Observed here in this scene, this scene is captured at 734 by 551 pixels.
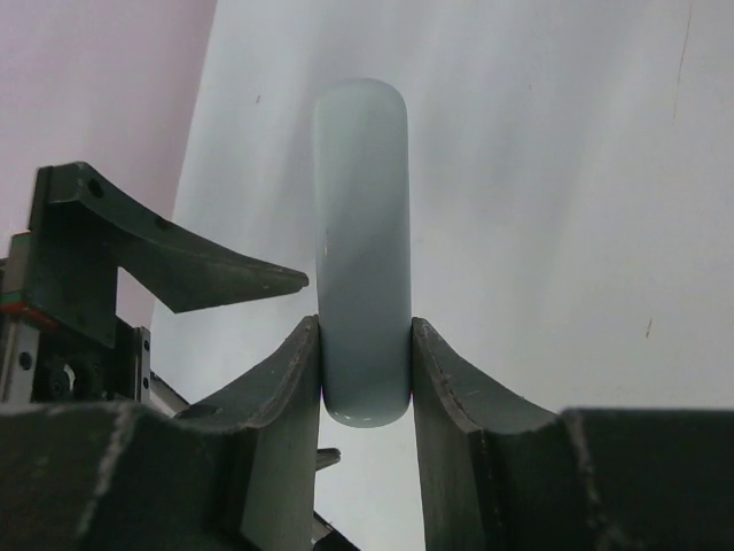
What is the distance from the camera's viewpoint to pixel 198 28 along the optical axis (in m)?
0.49

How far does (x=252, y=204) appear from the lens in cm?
44.4

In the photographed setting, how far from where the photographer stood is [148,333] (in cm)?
23.6

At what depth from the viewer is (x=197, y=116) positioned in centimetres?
51.5

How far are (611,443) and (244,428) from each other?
0.152ft

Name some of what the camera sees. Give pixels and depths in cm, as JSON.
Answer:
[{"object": "stapler", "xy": [364, 230], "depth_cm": 13.0}]

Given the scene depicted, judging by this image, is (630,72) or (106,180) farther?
(630,72)

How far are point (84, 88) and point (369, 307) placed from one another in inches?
18.11

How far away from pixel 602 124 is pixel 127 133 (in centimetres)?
45.8

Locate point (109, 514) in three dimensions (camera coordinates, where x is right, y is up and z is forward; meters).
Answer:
(-0.021, -0.019, 0.035)

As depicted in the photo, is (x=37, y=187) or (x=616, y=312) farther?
(x=616, y=312)

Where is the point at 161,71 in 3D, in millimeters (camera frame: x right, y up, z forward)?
(-229, 225, 482)

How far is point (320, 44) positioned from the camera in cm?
40.3

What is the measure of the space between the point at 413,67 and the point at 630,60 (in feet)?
0.49

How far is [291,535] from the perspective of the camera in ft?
0.30

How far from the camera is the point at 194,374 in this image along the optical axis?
19.18 inches

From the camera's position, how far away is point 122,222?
0.614 ft

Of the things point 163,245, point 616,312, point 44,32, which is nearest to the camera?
point 163,245
